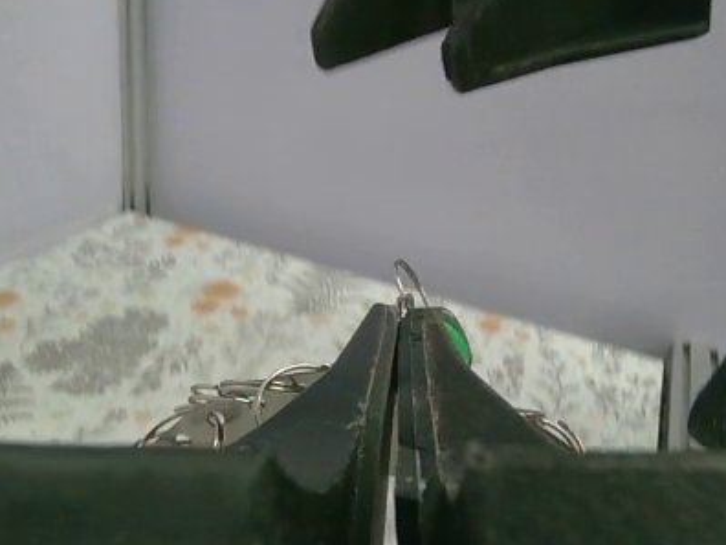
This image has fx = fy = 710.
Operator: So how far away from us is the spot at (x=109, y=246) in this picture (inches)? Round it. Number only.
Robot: 35
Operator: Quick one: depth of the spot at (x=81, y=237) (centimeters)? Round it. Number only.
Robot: 89
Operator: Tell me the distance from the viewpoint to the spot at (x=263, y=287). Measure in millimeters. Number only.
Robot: 822
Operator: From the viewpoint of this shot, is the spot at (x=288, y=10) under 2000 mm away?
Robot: yes
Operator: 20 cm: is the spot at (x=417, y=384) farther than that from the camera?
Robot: no
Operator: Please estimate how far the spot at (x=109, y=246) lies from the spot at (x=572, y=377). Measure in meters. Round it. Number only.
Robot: 0.56
